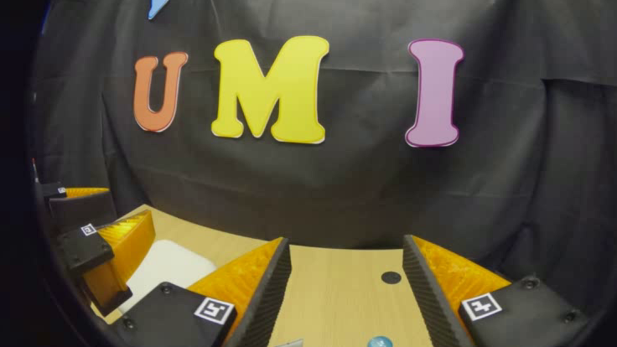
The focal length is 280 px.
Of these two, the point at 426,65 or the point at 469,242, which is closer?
the point at 426,65

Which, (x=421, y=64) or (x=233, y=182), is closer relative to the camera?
(x=421, y=64)

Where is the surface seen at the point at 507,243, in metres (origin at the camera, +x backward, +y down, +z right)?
(-0.770, 0.309, 0.699)

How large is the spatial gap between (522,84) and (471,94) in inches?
8.39

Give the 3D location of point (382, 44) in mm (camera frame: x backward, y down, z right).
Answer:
(-600, -364, 180)

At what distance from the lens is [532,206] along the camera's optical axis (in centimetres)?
72.0

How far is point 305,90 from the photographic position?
0.660 m

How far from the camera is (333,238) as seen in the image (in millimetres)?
806

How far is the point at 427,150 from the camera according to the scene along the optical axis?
2.228 feet

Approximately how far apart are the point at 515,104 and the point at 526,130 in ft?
0.332

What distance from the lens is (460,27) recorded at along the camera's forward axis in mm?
556

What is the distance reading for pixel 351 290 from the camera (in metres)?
0.626

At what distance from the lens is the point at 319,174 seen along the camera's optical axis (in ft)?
2.367

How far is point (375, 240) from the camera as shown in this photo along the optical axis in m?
0.791

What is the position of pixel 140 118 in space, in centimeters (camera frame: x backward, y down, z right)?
(-80.5, -19.6, -59.0)

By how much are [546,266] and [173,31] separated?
157.6 cm

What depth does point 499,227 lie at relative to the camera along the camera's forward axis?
0.737 meters

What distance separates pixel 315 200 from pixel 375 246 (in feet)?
0.820

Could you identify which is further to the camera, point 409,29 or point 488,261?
point 488,261

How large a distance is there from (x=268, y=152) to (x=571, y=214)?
3.205 ft

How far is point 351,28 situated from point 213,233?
820 millimetres
